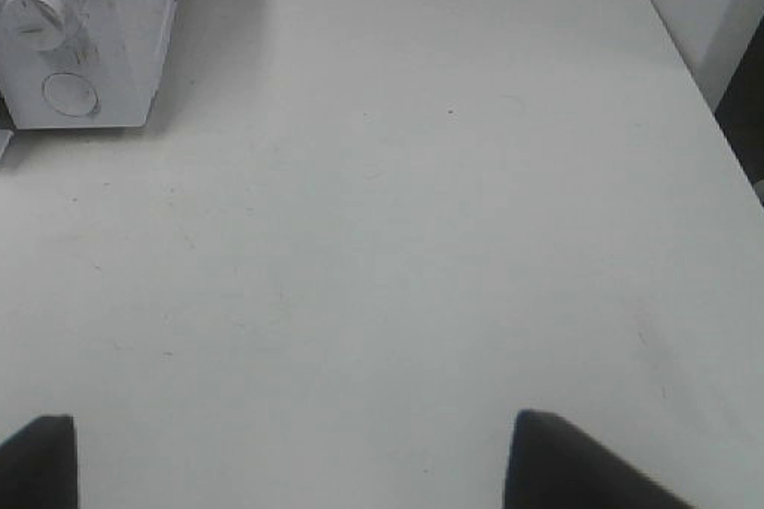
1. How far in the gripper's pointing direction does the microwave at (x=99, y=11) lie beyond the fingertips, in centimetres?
37.8 centimetres
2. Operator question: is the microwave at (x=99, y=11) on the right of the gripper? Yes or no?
no
